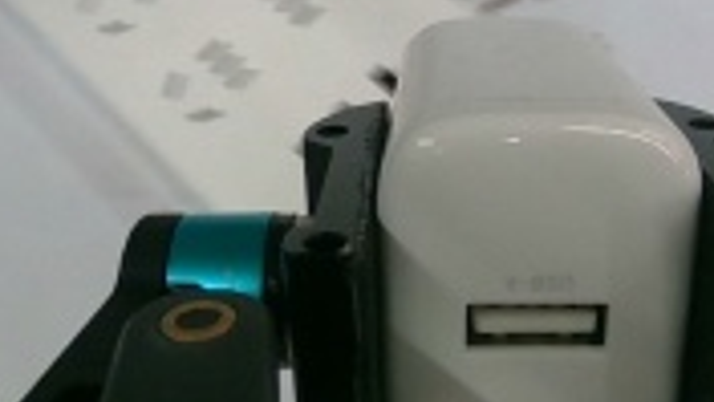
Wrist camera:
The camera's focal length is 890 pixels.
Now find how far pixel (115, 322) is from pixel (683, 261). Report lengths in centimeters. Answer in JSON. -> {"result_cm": 5}
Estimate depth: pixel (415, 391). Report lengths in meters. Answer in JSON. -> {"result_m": 0.09}
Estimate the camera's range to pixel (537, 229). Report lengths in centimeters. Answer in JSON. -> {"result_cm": 8}
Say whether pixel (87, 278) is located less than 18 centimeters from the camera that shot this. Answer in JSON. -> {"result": false}
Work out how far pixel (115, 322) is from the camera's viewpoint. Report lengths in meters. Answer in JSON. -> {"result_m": 0.08}
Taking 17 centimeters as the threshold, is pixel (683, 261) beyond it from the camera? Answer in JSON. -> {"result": false}
